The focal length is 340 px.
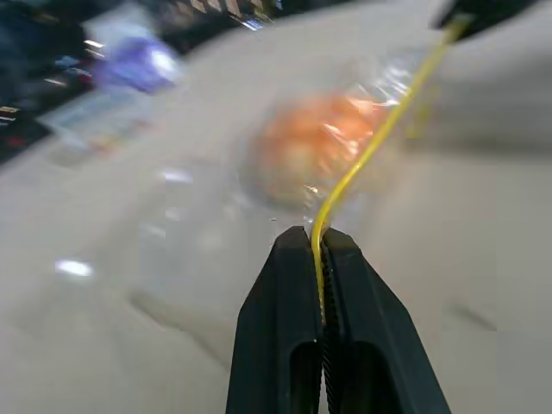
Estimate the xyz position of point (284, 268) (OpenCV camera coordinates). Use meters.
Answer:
(0.001, 0.013, 0.072)

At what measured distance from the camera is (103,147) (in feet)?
1.265

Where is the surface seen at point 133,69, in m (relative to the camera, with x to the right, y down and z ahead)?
(-0.228, -0.222, 0.530)

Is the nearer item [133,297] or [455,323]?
[455,323]

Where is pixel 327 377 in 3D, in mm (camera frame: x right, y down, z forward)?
(10, 34, 68)

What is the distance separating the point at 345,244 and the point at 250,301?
0.088ft

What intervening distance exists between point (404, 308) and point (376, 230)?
9.7 cm

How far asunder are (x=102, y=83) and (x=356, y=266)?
58.6 centimetres

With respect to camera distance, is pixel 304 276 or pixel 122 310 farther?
pixel 122 310

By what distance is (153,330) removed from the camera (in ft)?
0.513

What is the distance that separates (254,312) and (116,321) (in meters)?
0.132

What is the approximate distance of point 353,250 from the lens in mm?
78

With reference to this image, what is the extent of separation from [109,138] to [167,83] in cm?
20.5

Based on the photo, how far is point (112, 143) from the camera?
39.1cm

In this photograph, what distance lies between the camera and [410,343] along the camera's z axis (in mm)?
60

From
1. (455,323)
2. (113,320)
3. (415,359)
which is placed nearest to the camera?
(415,359)

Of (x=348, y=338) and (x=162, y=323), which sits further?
(x=162, y=323)

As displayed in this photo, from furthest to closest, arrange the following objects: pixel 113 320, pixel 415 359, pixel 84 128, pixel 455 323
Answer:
pixel 84 128
pixel 113 320
pixel 455 323
pixel 415 359

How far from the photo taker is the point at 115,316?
6.69 inches

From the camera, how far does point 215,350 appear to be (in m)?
0.139

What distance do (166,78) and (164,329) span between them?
19.56 inches

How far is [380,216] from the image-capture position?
0.166 meters

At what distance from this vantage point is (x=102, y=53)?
1.795ft
